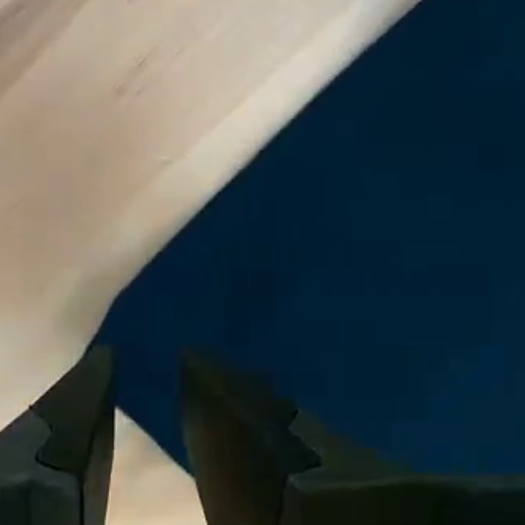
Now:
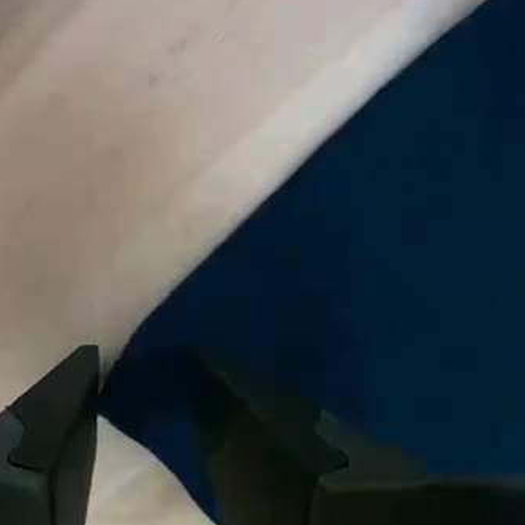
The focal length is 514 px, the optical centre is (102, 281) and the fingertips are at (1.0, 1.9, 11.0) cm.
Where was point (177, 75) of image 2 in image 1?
[140, 87]
